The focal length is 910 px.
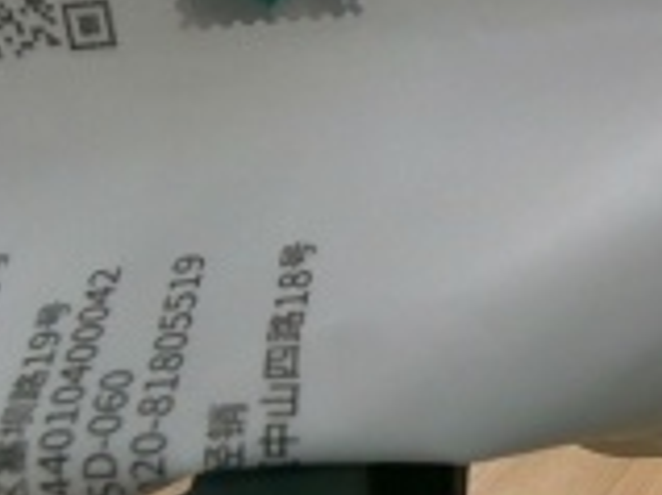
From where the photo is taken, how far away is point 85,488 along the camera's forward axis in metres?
0.071

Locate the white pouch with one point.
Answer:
(322, 135)

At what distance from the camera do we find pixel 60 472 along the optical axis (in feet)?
0.235

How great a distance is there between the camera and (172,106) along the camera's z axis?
0.077m

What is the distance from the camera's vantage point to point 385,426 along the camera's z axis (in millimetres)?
67

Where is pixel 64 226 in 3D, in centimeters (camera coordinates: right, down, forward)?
(-2.1, -0.2, 8.0)

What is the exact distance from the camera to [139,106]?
7.8cm

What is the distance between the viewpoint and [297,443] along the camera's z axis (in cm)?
6.7

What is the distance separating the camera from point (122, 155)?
0.079 metres

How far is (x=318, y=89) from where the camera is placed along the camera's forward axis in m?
0.073
